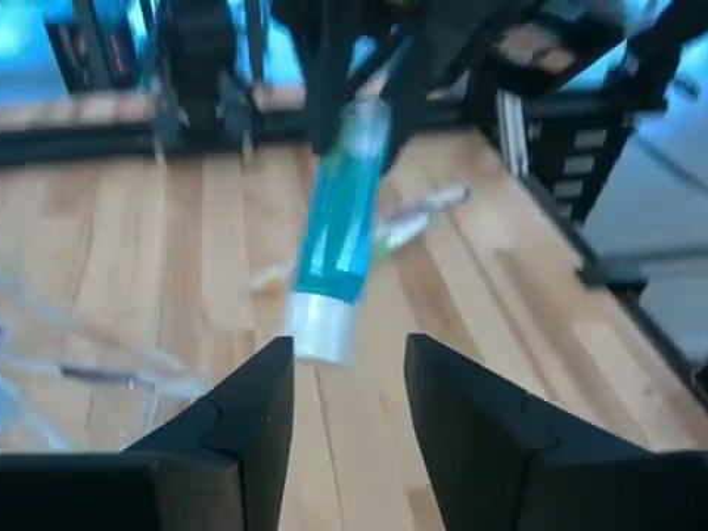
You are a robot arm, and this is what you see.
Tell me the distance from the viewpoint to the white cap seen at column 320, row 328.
15.3cm

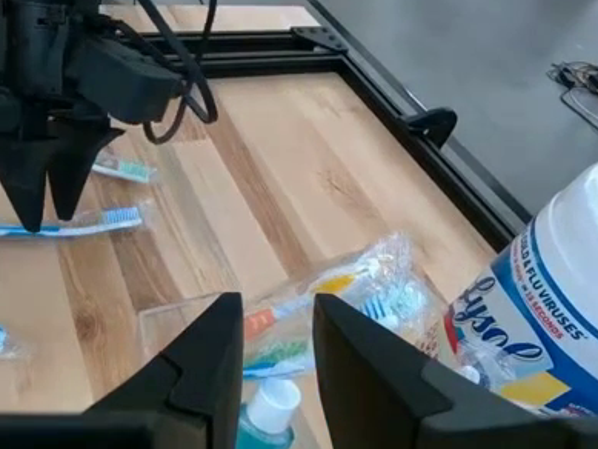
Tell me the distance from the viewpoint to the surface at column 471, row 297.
28.9cm

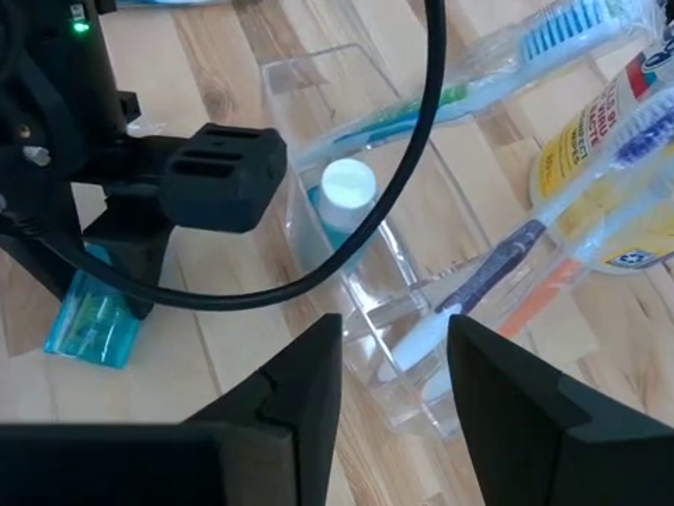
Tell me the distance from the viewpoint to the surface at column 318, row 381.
7.2cm

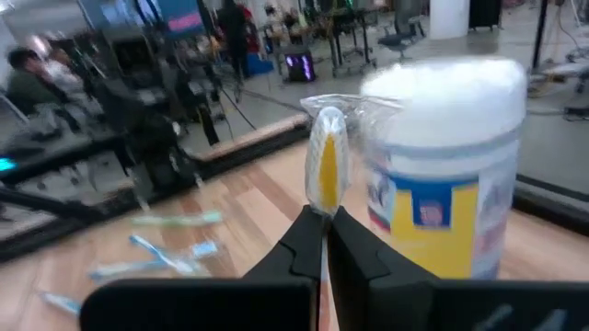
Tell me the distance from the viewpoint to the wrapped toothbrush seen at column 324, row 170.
9.7cm

